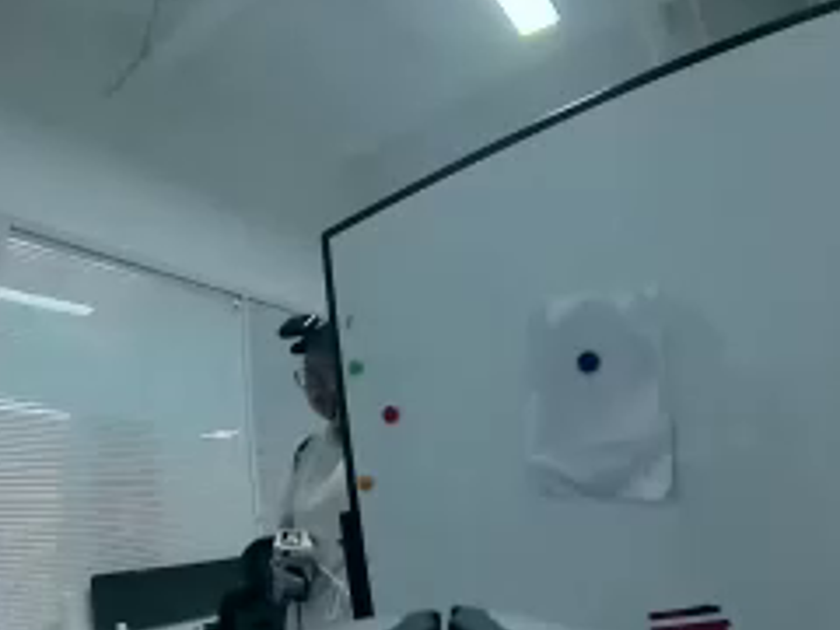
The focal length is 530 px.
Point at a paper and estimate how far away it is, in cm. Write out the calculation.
Pixel: (600, 435)
Edges: (602, 295), (602, 498)
Apparent size = 498 − 295 = 203 px
Real size ≈ 29.0 cm
Distance from the camera = focal length × real size / apparent size = 530 × 29.0 / 203 = 75.7 cm
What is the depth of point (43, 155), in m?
2.09
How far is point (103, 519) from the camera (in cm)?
185.5
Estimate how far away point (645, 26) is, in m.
2.62
